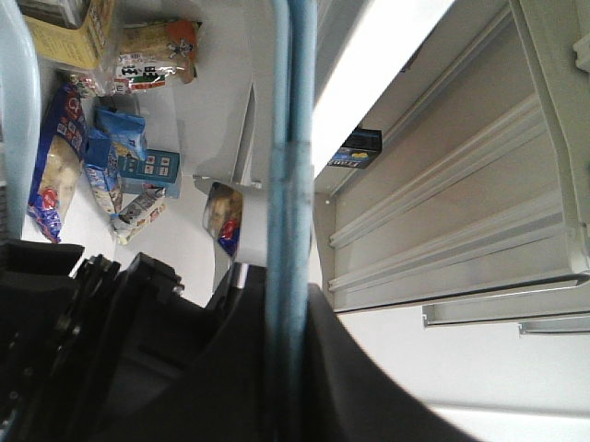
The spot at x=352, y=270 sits 1091 millimeters from the camera.
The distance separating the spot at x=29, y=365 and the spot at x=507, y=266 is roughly 506 millimeters.
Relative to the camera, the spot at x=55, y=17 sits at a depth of 450 millimeters.
